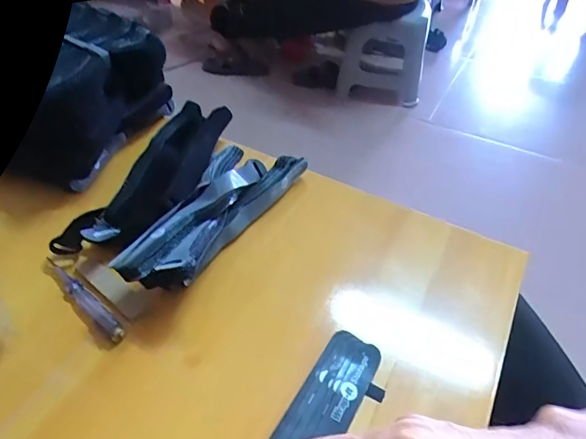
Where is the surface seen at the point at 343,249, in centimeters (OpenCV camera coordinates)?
(5.5, 3.2, 47.9)

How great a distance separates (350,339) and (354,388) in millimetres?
41

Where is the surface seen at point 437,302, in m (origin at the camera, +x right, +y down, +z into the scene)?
(0.153, 0.089, 0.467)

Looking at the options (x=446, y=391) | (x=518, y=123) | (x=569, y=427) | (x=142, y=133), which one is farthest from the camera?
(x=518, y=123)

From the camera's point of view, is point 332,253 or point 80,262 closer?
point 80,262

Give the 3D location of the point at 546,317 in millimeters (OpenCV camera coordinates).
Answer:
(1147, 442, 1987)

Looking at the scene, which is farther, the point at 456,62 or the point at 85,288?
the point at 456,62

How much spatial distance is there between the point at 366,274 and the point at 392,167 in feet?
4.580

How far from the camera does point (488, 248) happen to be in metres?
0.445

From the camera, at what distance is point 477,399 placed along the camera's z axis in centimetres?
44.7

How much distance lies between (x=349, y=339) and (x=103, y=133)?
35.1cm

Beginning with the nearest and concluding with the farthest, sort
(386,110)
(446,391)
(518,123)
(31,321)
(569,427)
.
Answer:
(569,427)
(31,321)
(446,391)
(386,110)
(518,123)

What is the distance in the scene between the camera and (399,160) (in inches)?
69.01

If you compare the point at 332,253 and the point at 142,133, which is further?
the point at 142,133

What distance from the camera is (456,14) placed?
1.522 m

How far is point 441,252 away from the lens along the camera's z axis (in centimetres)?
45.6

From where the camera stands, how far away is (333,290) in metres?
0.489

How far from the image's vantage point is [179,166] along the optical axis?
48.1 cm

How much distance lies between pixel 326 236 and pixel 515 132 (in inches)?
65.46

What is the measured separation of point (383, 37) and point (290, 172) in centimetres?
105.7

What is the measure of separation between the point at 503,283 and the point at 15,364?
0.450 meters

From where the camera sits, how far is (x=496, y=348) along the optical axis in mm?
452

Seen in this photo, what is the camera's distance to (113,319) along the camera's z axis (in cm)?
35.7
